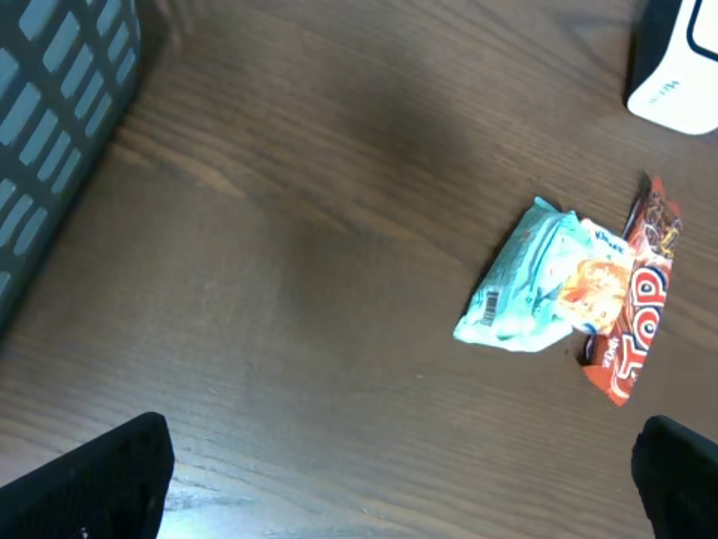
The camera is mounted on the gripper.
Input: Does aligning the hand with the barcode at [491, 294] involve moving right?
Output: Yes.
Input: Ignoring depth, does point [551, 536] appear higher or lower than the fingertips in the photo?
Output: In the photo, point [551, 536] appears lower than the fingertips.
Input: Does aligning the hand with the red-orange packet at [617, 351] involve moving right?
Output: Yes.
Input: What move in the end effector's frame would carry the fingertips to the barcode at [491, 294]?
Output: Using the gripper's own axes, the move from the fingertips to the barcode at [491, 294] is 62 mm to the right, 89 mm down and 222 mm forward.
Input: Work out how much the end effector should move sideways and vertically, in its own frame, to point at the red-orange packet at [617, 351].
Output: Move 157 mm to the right and 135 mm down.
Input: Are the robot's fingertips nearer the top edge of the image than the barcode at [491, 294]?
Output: No.
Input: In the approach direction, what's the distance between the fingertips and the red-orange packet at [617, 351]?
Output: About 220 mm along the axis.
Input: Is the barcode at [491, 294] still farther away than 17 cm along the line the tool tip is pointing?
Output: Yes.
